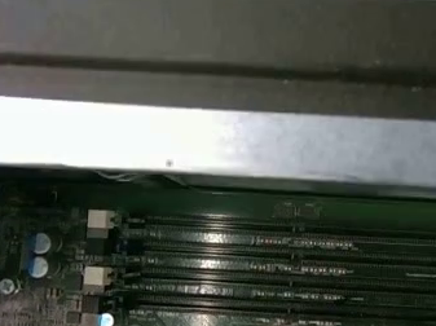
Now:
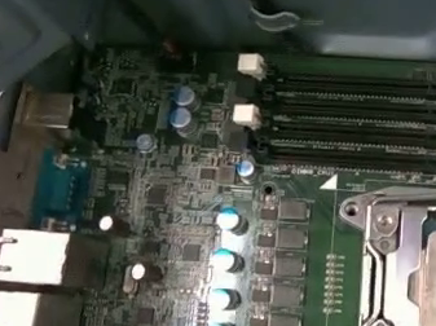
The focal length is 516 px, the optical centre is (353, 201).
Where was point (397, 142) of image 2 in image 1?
[262, 286]
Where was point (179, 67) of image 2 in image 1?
[40, 201]
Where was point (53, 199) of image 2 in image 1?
out of view
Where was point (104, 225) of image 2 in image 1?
out of view
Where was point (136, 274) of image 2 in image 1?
out of view
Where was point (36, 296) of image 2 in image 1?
out of view
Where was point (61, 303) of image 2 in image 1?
out of view
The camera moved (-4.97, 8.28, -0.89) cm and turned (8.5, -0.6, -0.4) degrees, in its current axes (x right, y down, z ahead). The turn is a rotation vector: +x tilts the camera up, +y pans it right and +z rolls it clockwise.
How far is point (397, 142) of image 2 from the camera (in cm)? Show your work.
In image 1: (262, 286)
Lens distortion: small
Without the rotation = (262, 286) rotated by (-8.5, 0.6, 0.4) degrees = (263, 366)
Disparity in y = 366 − 142 = 224 px
Pixels from centre = 366 − 201 = 165 px
Depth = (focal length × move down − pixels from centre × move ahead) ÷ disparity = (516 × 8.28 − 165 × (-0.89)) ÷ 224 = (4272.48 − (-146.85)) ÷ 224 = 4419.33 ÷ 224 = 19.7 cm
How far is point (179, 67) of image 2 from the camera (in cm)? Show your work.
In image 1: (40, 201)
Lens distortion: too large to triangulate
Depth ≈ 20.6 cm
